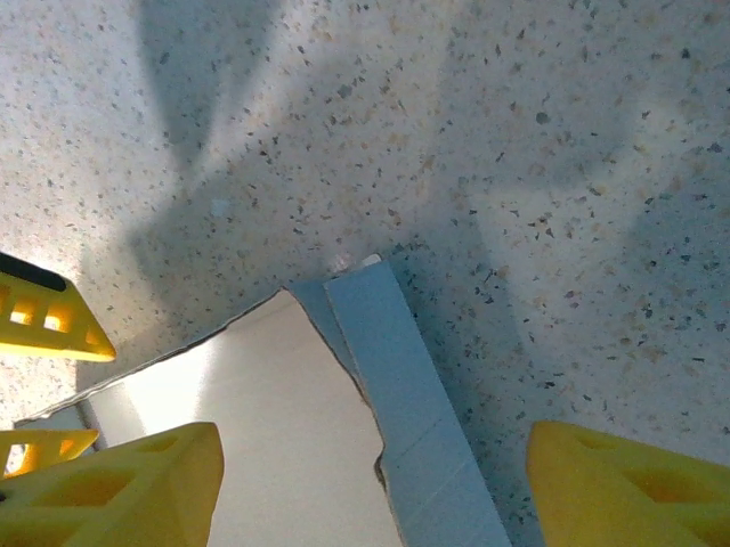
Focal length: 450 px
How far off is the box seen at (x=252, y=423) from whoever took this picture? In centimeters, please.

Approximately 19 cm

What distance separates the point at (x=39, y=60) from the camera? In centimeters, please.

Approximately 22 cm

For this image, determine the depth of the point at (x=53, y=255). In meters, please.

Approximately 0.24 m

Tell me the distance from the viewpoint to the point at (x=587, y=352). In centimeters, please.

Approximately 13 cm

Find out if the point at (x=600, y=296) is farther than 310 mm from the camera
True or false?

False

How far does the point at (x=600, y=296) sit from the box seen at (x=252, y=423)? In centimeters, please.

Approximately 15 cm

